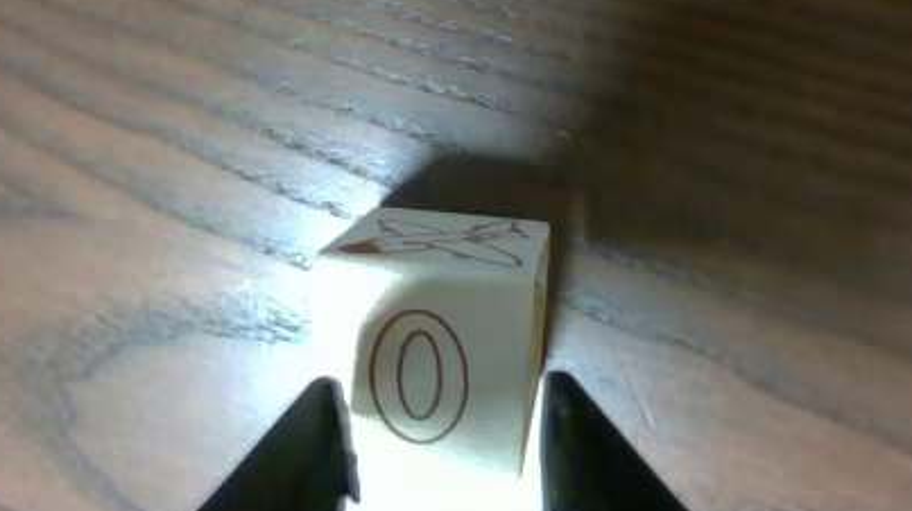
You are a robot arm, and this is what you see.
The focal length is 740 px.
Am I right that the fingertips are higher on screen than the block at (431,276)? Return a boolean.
False.
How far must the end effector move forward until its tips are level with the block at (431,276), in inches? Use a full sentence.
The axial distance from the jaws to the block at (431,276) is 0.4in.
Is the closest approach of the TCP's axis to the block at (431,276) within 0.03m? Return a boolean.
true
